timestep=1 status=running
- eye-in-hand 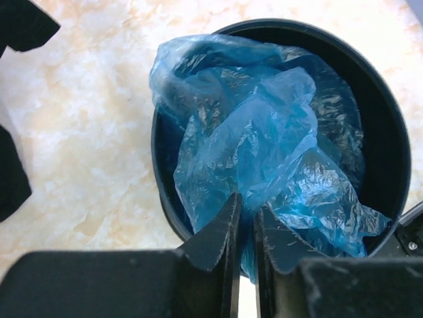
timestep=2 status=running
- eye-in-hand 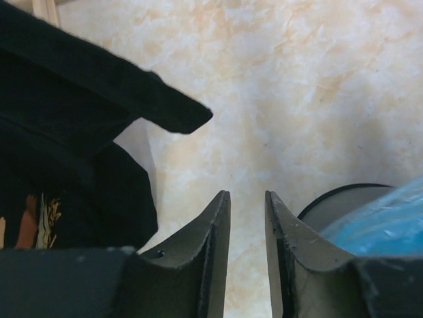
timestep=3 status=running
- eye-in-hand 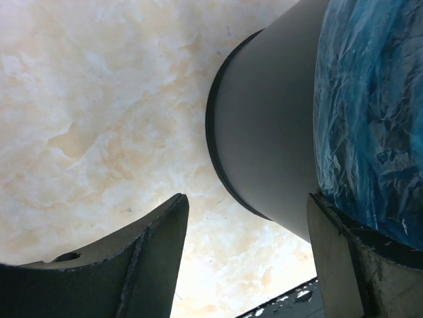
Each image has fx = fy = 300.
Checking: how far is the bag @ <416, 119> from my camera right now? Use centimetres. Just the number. 8.5
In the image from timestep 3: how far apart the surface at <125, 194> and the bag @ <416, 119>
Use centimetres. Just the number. 26.9
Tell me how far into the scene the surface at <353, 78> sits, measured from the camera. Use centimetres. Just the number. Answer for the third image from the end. 26.8
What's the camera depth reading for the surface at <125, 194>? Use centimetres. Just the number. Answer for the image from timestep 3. 30.4
